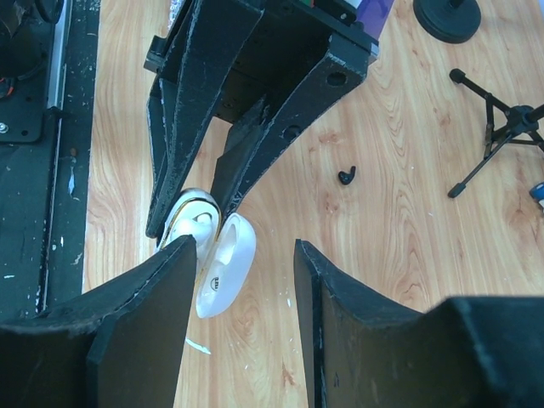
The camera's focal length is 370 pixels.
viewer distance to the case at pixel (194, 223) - 6.3 inches
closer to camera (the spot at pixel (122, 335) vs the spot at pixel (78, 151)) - The spot at pixel (122, 335)
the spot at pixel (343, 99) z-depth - 19.3 inches
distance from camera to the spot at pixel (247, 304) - 15.3 inches
